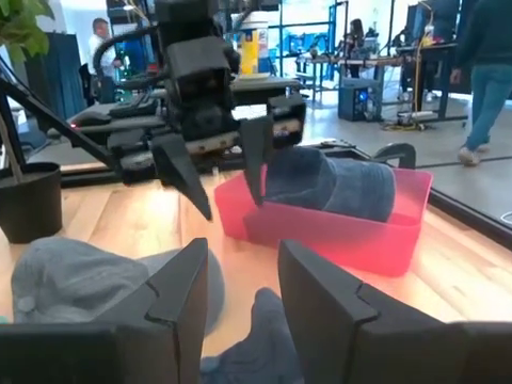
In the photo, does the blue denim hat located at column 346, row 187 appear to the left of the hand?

No.

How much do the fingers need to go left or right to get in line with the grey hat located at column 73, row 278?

Left: 15 centimeters.

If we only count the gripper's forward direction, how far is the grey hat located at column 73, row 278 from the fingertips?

Approx. 19 centimeters.

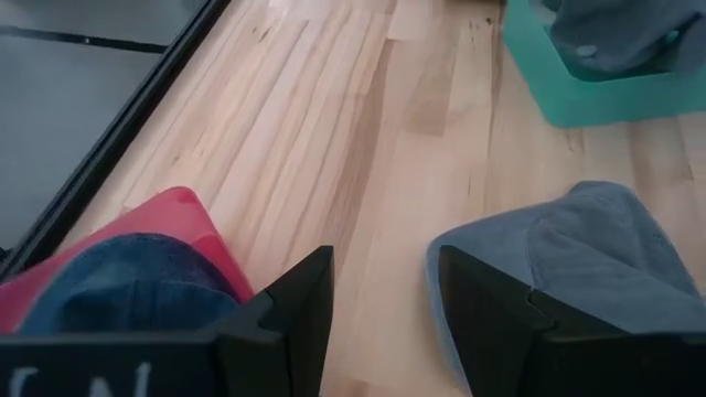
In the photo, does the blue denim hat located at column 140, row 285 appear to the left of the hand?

Yes.

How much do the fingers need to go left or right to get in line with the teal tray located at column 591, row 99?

Right: 21 centimeters.

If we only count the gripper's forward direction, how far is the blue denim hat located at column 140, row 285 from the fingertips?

Approx. 8 centimeters.

